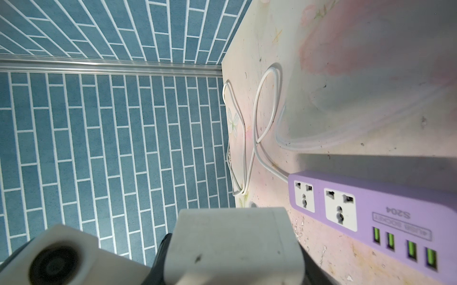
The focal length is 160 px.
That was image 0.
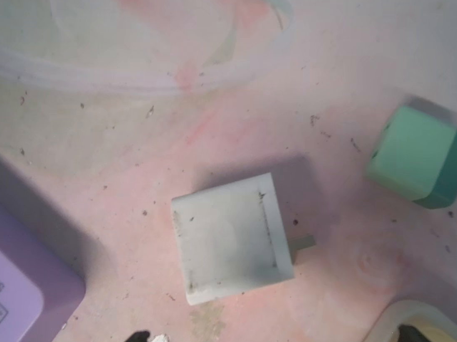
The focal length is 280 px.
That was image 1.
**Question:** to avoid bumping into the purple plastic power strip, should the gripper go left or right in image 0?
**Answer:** Left

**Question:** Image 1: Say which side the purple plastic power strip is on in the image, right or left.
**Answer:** Left

